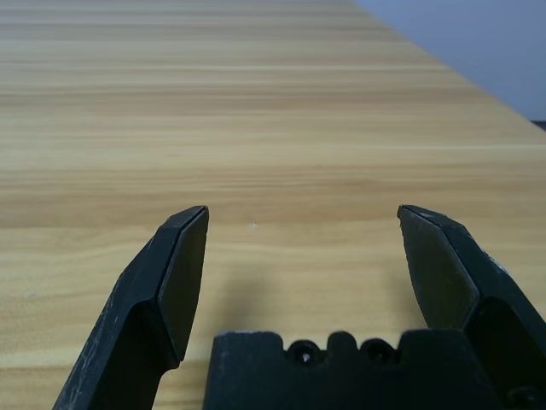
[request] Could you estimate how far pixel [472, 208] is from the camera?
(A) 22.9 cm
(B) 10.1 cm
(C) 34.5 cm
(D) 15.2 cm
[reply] A
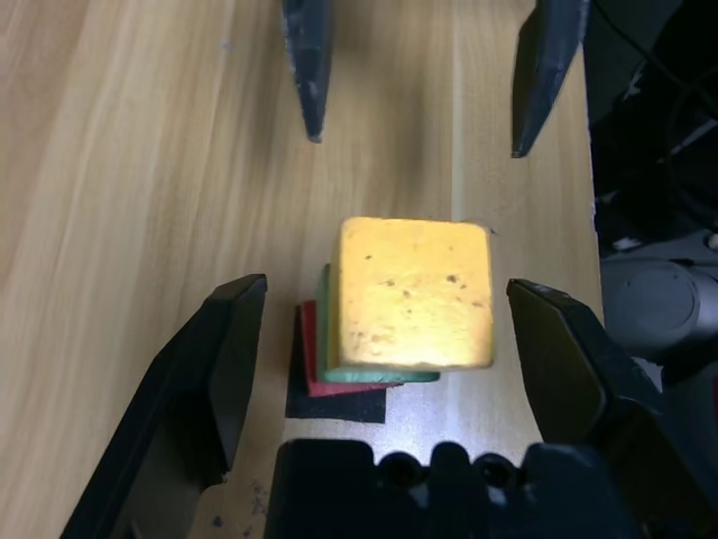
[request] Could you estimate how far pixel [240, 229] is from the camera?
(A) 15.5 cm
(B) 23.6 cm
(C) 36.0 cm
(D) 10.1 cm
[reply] B
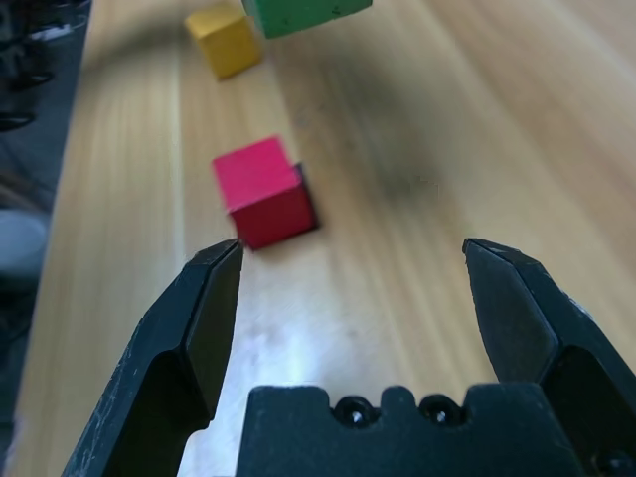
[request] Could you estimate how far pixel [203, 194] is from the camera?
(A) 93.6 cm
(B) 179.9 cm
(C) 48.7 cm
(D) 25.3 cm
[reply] D
